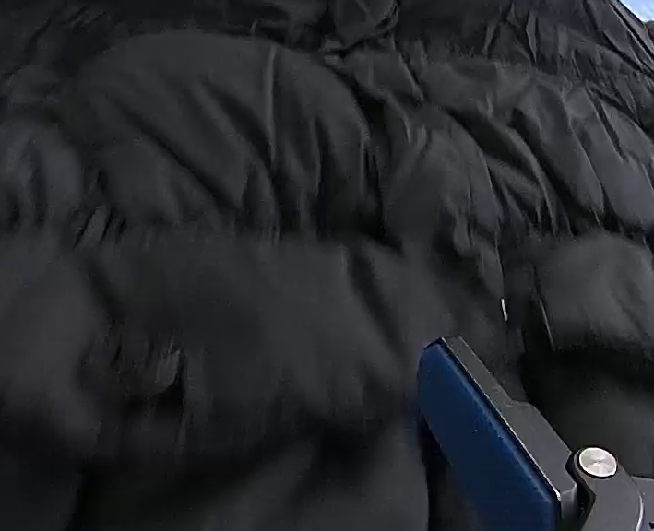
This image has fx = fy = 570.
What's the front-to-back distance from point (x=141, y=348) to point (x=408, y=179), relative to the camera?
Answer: 85 mm
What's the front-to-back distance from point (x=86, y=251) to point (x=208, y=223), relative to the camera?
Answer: 43 mm
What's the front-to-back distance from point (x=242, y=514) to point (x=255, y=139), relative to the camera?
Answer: 92 mm
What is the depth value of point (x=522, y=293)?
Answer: 222 mm
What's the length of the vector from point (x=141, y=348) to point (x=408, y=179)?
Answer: 134 mm
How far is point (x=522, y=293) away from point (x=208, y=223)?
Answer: 131 mm
